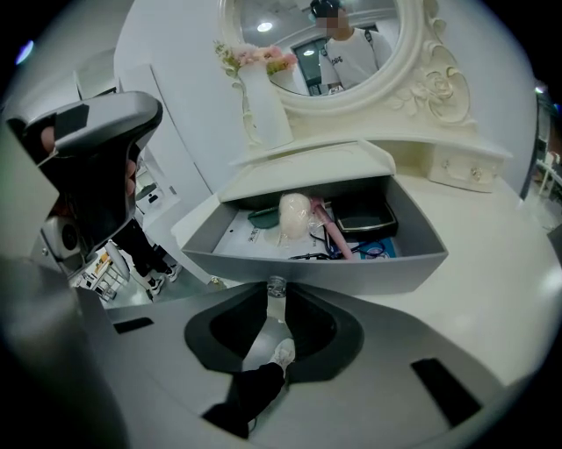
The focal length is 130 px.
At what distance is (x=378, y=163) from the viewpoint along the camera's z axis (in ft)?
0.422

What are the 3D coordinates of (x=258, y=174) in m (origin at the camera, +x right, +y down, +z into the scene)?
(-0.040, -0.083, 0.231)

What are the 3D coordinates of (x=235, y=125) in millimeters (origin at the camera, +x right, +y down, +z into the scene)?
(-181, -384, 453)

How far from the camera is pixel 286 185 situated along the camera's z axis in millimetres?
156

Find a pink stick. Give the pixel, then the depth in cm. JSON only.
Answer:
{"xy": [336, 235], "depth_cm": 12.8}

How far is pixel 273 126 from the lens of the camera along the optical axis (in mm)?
298

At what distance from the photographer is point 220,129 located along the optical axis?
518mm

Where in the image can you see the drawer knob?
(276, 285)

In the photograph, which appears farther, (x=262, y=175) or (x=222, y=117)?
(x=222, y=117)

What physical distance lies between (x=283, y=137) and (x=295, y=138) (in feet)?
0.196

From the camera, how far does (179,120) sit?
61.5 cm

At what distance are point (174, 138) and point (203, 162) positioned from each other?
0.306 m

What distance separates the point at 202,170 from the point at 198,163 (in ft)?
0.193

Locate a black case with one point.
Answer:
(366, 217)

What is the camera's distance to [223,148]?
0.603 metres

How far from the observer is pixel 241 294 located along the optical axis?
0.079 meters

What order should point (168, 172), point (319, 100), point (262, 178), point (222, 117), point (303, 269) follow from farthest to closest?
1. point (168, 172)
2. point (222, 117)
3. point (319, 100)
4. point (262, 178)
5. point (303, 269)

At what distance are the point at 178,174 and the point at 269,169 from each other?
0.952m

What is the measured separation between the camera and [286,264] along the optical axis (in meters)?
0.104

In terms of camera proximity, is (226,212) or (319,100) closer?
(226,212)

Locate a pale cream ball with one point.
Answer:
(294,213)
